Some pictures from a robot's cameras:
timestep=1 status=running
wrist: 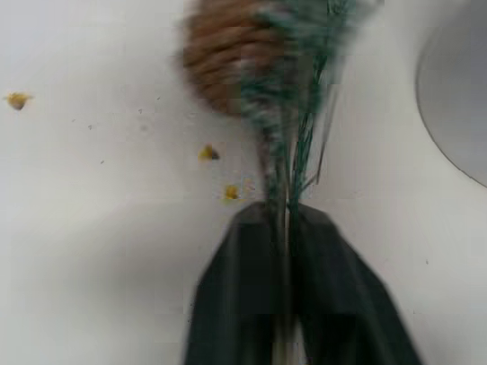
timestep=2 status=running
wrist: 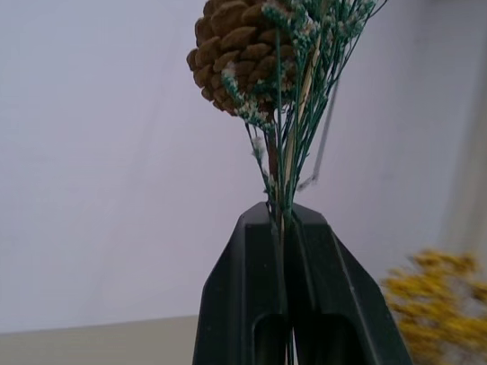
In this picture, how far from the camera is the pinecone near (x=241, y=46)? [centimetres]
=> 9.8
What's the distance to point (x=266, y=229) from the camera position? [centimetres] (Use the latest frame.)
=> 7.5
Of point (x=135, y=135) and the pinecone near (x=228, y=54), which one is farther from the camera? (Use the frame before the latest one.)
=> point (x=135, y=135)
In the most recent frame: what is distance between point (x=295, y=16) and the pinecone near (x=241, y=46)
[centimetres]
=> 1.6
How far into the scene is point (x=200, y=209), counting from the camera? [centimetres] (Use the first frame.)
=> 11.6
